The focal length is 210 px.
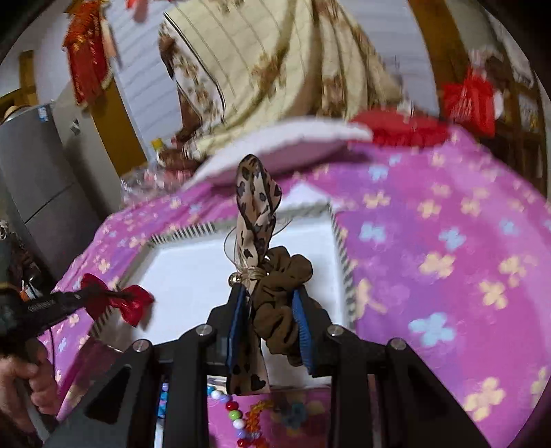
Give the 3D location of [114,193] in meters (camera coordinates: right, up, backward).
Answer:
(-1.211, 0.337, -1.344)

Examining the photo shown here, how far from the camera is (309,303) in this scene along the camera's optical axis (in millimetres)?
98

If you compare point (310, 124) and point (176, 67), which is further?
point (176, 67)

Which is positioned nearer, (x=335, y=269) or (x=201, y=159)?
(x=335, y=269)

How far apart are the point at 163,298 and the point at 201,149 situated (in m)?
0.689

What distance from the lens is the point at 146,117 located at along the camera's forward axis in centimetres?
97.8

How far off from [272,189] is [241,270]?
53 millimetres

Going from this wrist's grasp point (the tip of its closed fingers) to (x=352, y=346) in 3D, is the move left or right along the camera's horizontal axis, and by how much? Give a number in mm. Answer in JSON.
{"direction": "right", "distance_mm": 31}

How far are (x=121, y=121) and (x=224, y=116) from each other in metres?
0.783

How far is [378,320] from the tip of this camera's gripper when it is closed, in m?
0.105

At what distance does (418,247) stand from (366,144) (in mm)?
409

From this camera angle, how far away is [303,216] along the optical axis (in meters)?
0.293

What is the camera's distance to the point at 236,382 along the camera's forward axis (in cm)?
8.8

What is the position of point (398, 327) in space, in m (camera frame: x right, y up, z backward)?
(0.117, -0.081, -0.145)

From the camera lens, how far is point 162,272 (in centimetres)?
32.2

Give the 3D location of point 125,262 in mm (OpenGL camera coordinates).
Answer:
(-325, -63, -408)

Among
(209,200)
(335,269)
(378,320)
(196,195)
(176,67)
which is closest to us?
(378,320)

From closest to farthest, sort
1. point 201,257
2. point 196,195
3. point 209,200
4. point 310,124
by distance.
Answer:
point 201,257 < point 310,124 < point 209,200 < point 196,195

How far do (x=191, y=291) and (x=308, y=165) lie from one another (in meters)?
0.380

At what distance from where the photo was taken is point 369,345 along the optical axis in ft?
0.223

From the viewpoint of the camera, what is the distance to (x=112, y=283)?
0.359 m

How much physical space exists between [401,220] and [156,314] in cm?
36.2

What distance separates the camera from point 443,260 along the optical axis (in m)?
0.174

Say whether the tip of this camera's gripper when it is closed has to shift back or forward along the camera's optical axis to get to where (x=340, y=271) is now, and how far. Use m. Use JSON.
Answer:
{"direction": "forward", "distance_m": 0.084}

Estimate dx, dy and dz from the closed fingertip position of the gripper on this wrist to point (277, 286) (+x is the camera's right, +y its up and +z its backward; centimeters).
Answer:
(0.5, 0.9, 1.8)

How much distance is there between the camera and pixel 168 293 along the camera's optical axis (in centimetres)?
27.3

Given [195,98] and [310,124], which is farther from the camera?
[195,98]
